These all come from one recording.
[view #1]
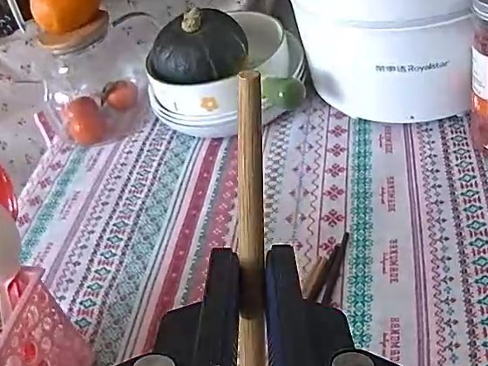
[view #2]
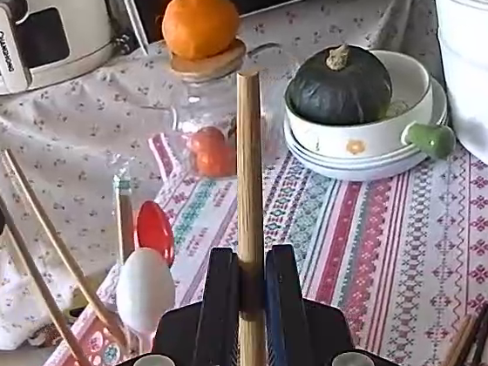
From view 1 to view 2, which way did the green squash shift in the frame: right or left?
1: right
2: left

1

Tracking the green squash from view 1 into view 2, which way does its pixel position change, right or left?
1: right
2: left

1

